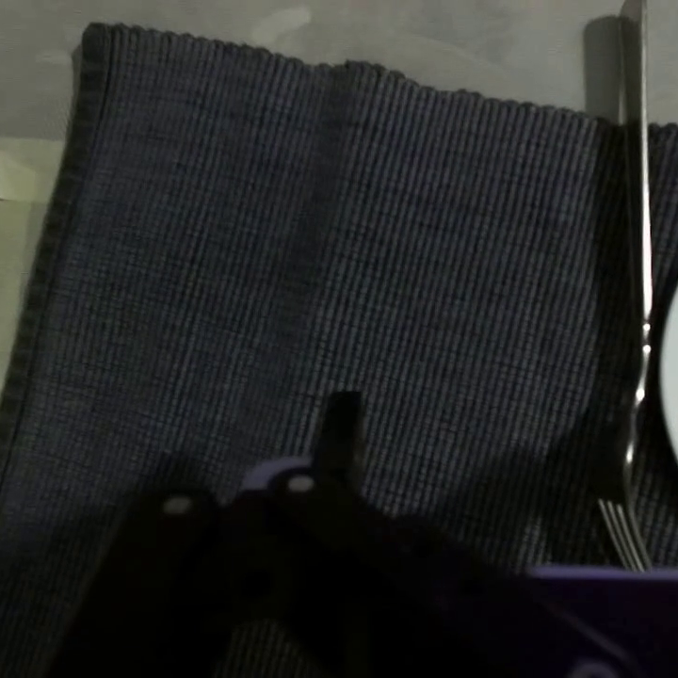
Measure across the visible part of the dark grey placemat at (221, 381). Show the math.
Real size ≈ 20.3 cm
Edge pixels: (14, 349), (604, 440)
Size in pixels = √((604 - 14)² + (440 - 349)²) = 597 px
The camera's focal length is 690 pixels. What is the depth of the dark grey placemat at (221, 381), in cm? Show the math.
Distance = focal length × real size / size in pixels = 690 × 20.3 / 597 = 23.5 cm
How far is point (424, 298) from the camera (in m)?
0.225
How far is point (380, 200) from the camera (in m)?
0.226
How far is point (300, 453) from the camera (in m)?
0.225
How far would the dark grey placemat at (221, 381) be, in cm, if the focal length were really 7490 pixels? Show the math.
Distance = focal length × real size / size in pixels = 7490 × 20.3 / 597 = 254.7 cm
